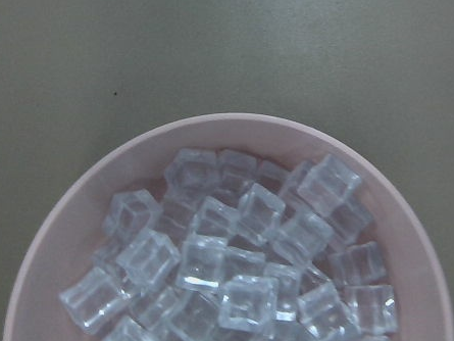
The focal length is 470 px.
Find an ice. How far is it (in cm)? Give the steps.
Pixel: (247, 296)
Endpoints: (221, 301), (275, 305)
Size in the image = √((275 - 221)² + (305 - 301)²) = 54 px
Real size ≈ 2.7 cm
Distance from the camera = focal length · real size / size in the image = 470 · 2.7 / 54 = 23.5 cm
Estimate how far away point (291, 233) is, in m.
0.247
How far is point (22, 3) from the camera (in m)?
0.352
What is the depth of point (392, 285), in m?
0.255
